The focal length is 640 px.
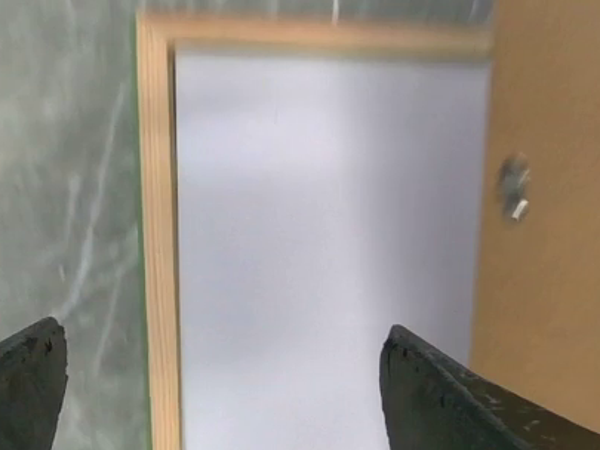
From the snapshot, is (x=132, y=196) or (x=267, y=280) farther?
(x=267, y=280)

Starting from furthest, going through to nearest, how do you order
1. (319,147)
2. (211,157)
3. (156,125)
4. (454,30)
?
(454,30), (319,147), (211,157), (156,125)

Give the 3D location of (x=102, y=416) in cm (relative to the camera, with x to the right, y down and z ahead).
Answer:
(-10.9, 10.6, 34.1)

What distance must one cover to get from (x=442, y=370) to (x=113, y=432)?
28.3 cm

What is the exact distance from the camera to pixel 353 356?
15.62 inches

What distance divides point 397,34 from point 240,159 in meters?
0.118

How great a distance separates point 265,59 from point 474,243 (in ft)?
0.589

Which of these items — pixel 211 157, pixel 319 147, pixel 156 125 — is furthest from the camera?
pixel 319 147

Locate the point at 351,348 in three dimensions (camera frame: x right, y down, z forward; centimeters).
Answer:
(3.1, 7.7, 39.6)

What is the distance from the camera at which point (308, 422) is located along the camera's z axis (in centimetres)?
38.9

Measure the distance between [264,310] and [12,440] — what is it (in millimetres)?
263

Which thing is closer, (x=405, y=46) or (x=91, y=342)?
(x=91, y=342)

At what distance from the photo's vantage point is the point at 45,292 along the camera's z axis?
323mm

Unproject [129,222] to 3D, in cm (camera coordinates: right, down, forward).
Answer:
(-9.1, -0.1, 33.6)

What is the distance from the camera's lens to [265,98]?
35.4cm

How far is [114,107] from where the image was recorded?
1.073 ft

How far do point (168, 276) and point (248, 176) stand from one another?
71mm

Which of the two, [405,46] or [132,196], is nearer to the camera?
[132,196]

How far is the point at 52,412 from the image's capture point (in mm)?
132

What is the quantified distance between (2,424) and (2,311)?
23.6cm

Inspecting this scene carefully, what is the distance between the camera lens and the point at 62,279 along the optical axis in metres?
0.326

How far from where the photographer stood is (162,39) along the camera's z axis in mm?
316

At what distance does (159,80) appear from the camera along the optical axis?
12.47 inches
